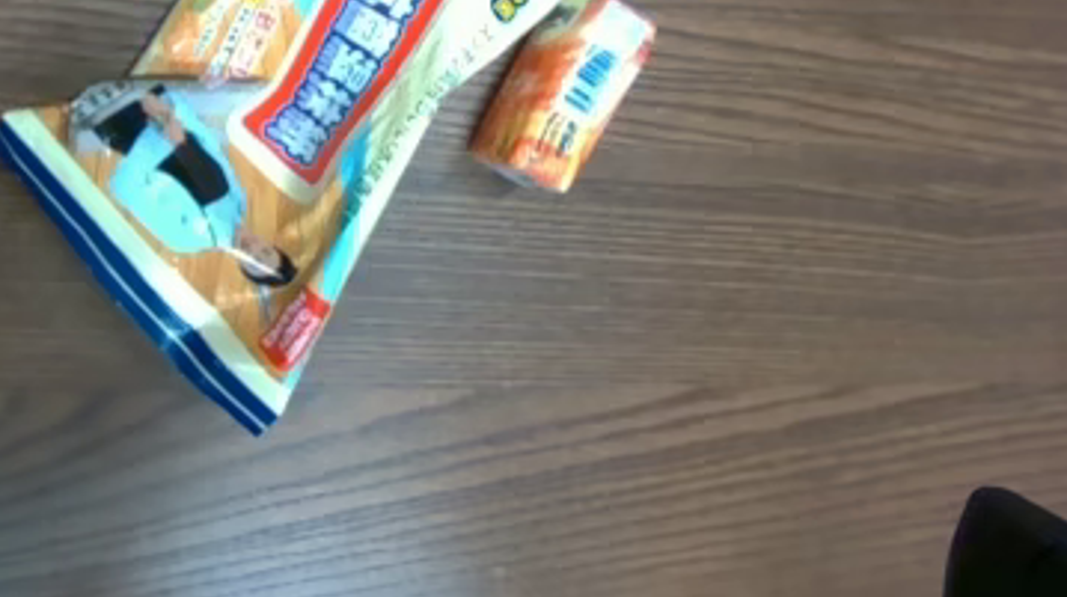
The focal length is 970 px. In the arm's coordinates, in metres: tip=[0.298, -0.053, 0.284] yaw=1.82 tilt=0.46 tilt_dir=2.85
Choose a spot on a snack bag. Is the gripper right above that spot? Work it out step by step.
Snack bag: at (212, 170)
Spot straight below the gripper: (240, 255)
Offset right in the image ~ -0.009 m
Offset up in the image ~ 0.028 m
Image right, in the arm's axes = (cos(yaw), sin(yaw)) = (cos(1.82), sin(1.82)) = (-0.247, 0.969)
Image up, in the arm's axes = (-sin(yaw), cos(yaw)) = (-0.969, -0.247)
Move = offset right * image right + offset up * image up = -0.009 * (-0.247, 0.969) + 0.028 * (-0.969, -0.247) = (-0.025, -0.016) m
New position = tip + move = (0.298, -0.053) + (-0.025, -0.016) = (0.273, -0.069) m
Length of the move = sqrt((-0.025)**2 + (-0.016)**2) = 0.030 m
Lined up (within 0.02 m)? 0.030 >= 0.02, so no
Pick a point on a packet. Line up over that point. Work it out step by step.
Packet: at (581, 60)
Spot straight below the gripper: (240, 255)
Offset right in the image ~ 0.123 m
Offset up in the image ~ 0.070 m
Image right, in the arm's axes = (cos(yaw), sin(yaw)) = (cos(1.82), sin(1.82)) = (-0.247, 0.969)
Image up, in the arm's axes = (-sin(yaw), cos(yaw)) = (-0.969, -0.247)
Move = offset right * image right + offset up * image up = 0.123 * (-0.247, 0.969) + 0.070 * (-0.969, -0.247) = (-0.098, 0.102) m
New position = tip + move = (0.298, -0.053) + (-0.098, 0.102) = (0.200, 0.049) m
Length of the move = sqrt((-0.098)**2 + 0.102**2) = 0.141 m
Lined up already (within 0.02 m)? 0.141 >= 0.02, so no
